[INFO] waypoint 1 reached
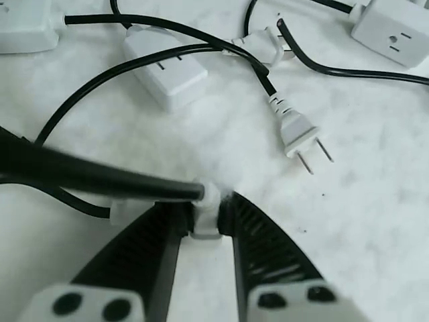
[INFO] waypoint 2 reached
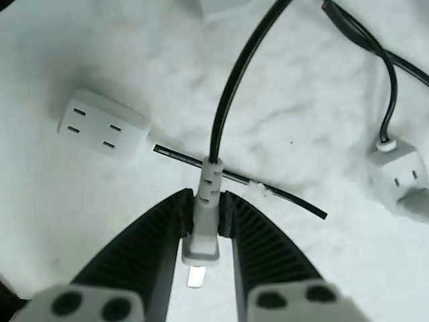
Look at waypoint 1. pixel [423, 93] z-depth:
16.7 cm
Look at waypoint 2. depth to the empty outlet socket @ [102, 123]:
19.3 cm
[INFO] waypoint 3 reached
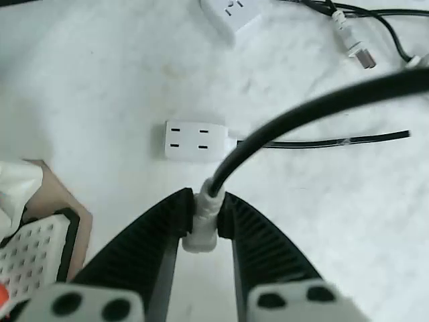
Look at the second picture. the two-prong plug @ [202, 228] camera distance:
12.6 cm
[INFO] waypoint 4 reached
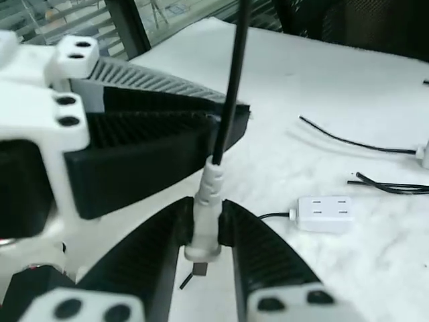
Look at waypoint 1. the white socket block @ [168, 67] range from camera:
15.1 cm
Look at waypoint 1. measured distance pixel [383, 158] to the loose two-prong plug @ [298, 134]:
4.5 cm
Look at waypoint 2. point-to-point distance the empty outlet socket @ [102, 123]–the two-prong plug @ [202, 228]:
10.6 cm
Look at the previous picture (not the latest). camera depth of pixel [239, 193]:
24.1 cm
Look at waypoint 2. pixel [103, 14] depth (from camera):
17.8 cm
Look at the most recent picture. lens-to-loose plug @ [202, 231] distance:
12.9 cm
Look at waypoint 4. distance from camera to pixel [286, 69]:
51.5 cm
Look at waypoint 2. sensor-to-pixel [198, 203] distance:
12.7 cm
